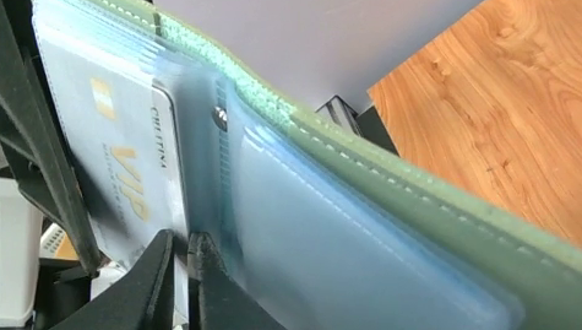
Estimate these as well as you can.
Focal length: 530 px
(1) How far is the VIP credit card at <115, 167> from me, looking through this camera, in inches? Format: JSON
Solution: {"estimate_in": 5.7}
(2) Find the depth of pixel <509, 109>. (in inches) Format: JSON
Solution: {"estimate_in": 22.9}
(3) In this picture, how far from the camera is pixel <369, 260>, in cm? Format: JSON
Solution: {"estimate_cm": 9.6}
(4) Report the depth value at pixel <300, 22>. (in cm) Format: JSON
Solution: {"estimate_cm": 67.5}
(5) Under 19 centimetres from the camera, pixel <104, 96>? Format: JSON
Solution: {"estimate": true}
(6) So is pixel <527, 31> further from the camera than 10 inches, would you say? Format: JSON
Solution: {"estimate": true}
